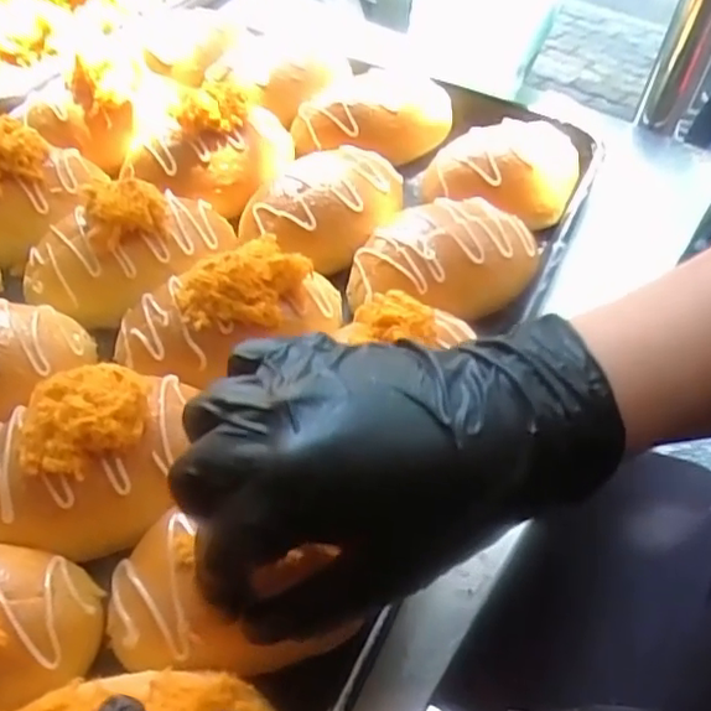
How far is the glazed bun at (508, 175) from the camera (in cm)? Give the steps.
Edge pixels: (418, 176), (579, 176)
Physical size ≈ 11.5 cm
Size in pixels = 579 − 418 = 161 px
Focal length ≈ 730 px
Distance = focal length × physical size ÷ size in pixels = 730 × 11.5 ÷ 161 = 52.1 cm
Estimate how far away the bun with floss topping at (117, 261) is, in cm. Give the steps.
Edge pixels: (36, 303), (189, 199)
Physical size ≈ 11.0 cm
Size in pixels = √((189 − 36)² + (303 − 199)²) = 185 px
Distance = focal length × physical size ÷ size in pixels = 730 × 11.0 ÷ 185 = 43.4 cm
